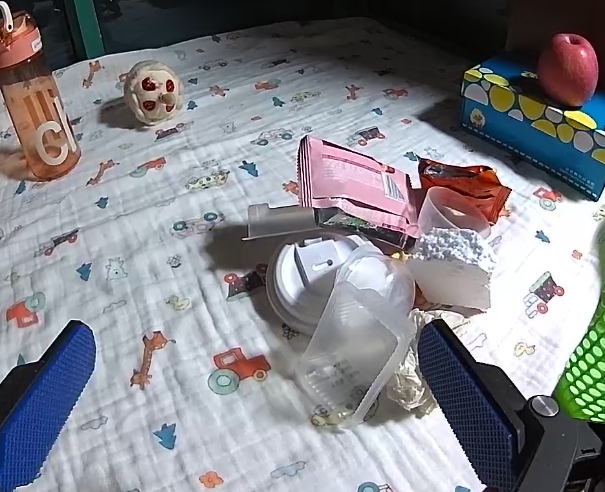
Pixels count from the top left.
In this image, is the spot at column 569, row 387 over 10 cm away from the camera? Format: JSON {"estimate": true}
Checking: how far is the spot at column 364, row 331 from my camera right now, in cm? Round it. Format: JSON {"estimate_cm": 26}
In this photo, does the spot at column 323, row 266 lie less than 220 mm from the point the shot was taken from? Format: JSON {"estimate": false}
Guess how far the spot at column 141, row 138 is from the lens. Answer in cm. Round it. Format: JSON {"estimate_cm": 49}
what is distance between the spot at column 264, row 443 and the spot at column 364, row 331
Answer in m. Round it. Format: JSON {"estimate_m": 0.10}
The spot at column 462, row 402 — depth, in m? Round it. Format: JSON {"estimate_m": 0.09}
